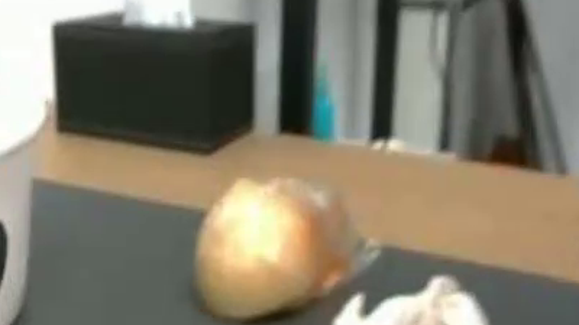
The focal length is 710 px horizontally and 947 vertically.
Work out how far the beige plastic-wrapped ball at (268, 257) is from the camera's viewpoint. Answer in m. 0.421 m, roughly.
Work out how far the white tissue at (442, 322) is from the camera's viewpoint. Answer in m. 0.377 m, roughly.
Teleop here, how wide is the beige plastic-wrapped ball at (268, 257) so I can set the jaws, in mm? Around 89 mm, I'd say.
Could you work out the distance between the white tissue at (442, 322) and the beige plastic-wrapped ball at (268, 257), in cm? Approximately 10.5 cm.
